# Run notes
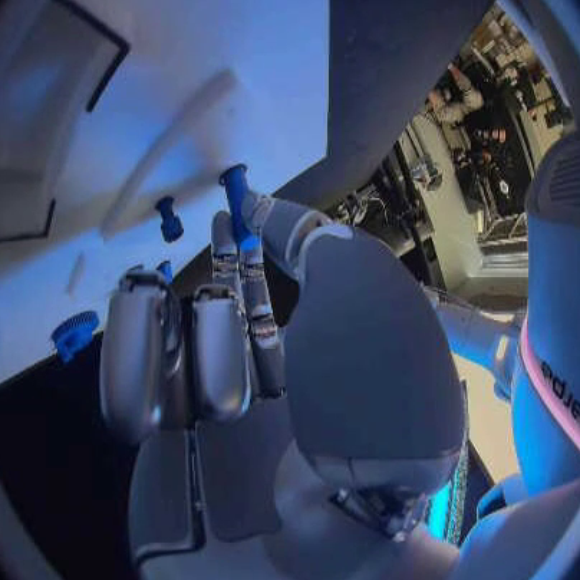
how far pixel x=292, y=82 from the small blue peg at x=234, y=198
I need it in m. 0.07 meters
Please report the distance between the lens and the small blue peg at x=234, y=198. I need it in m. 0.12 meters
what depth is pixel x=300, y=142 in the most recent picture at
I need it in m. 0.16 meters
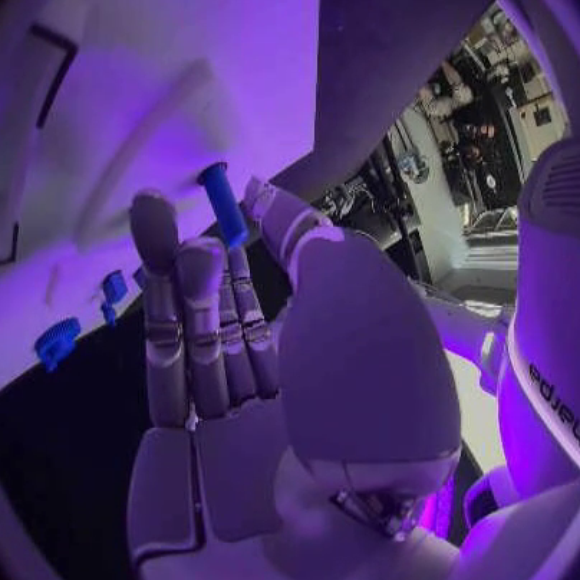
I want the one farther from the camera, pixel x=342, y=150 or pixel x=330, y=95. pixel x=342, y=150
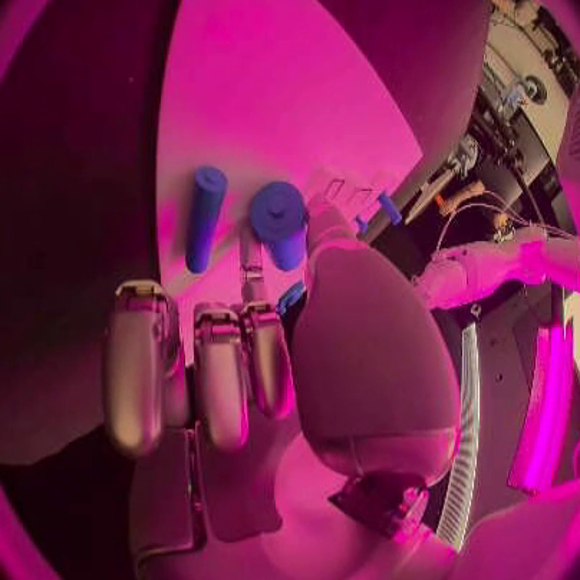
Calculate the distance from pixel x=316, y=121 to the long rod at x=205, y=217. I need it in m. 0.08 meters
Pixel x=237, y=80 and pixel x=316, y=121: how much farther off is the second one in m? 0.04 meters
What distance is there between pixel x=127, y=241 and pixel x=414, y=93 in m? 0.24 meters
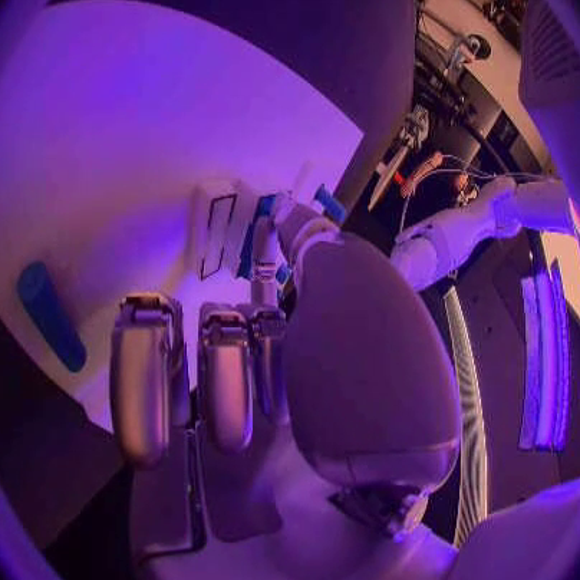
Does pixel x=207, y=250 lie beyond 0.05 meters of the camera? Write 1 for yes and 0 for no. 1
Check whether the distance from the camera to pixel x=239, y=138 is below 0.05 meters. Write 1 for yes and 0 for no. 0
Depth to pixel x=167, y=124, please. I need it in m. 0.06 meters
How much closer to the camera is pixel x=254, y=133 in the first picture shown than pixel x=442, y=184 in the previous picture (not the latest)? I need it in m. 1.04 meters
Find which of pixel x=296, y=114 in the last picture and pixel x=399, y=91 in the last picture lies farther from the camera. pixel x=399, y=91 in the last picture
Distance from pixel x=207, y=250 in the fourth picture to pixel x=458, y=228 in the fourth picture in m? 0.47 meters
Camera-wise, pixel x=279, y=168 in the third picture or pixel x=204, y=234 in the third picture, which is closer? pixel x=204, y=234 in the third picture
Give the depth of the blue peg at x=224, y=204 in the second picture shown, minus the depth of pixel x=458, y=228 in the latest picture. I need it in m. -0.21 meters
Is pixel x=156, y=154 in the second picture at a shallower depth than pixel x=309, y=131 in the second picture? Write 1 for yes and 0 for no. 1
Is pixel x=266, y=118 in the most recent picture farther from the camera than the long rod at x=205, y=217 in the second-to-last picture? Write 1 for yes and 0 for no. 1
